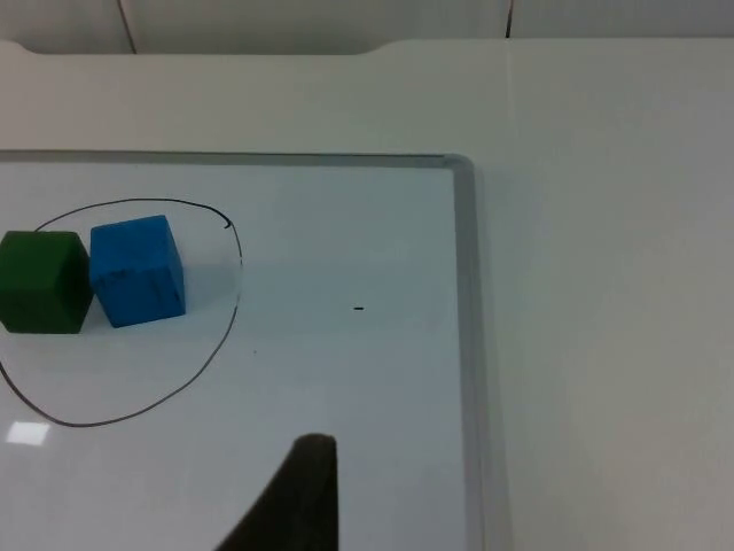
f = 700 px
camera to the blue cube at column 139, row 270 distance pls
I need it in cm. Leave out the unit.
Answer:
44.2
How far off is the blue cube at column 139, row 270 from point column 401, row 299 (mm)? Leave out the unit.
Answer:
175
